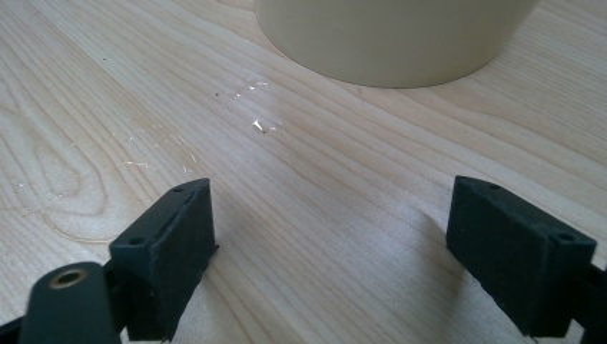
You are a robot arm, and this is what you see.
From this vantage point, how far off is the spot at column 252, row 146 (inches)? 4.8 inches.
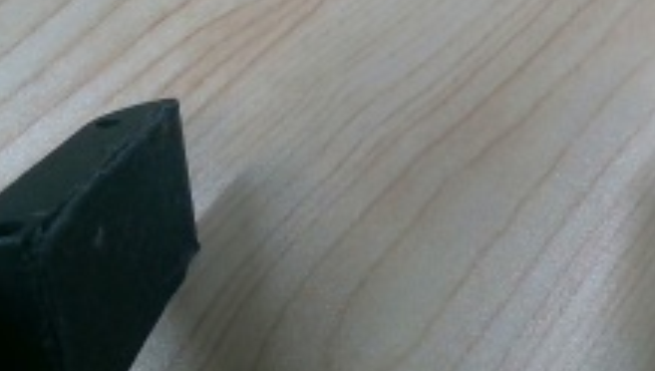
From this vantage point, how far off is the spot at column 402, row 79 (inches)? 4.4 inches.
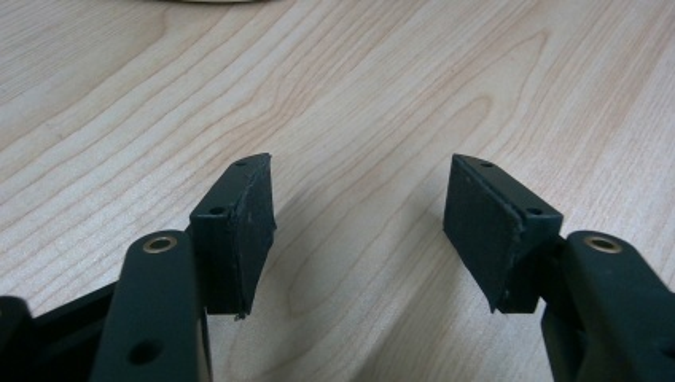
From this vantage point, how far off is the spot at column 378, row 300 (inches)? 3.9 inches.
